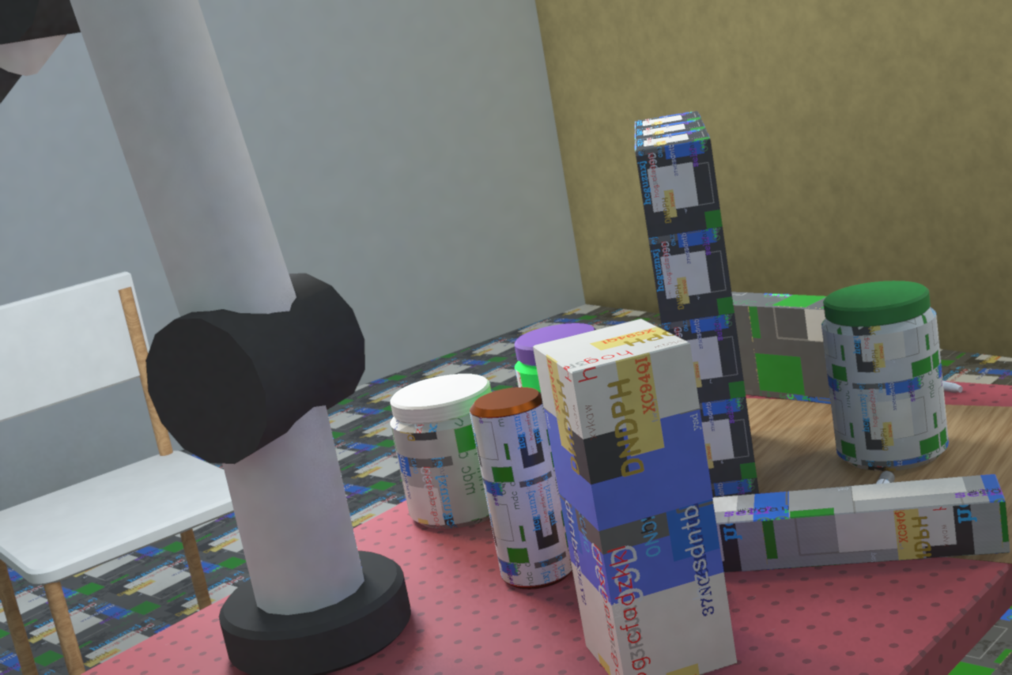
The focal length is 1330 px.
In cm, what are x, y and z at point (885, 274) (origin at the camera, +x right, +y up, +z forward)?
(116.9, 19.4, 410.4)

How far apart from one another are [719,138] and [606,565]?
12.769ft

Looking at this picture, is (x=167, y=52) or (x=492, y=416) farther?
(x=492, y=416)

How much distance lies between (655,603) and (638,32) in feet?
13.471

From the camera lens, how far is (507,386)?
4.446 m

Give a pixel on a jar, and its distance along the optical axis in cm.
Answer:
(440, 450), 103.7 cm

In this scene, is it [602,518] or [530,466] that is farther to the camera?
[530,466]

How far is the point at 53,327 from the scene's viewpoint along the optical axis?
2618 millimetres

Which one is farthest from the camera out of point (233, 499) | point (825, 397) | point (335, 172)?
point (335, 172)

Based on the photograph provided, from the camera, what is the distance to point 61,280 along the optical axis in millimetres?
4103

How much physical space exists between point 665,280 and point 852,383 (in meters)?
0.181

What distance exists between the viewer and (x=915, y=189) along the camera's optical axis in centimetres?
392.1

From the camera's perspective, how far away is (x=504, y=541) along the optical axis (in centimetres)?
92.2

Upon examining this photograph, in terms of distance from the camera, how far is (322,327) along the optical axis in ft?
2.811

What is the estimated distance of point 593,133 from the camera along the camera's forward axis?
5014 millimetres

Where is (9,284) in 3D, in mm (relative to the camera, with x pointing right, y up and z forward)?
(-1496, 161, 4013)

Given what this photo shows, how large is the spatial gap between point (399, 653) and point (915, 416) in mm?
424

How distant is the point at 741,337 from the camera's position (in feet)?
4.041
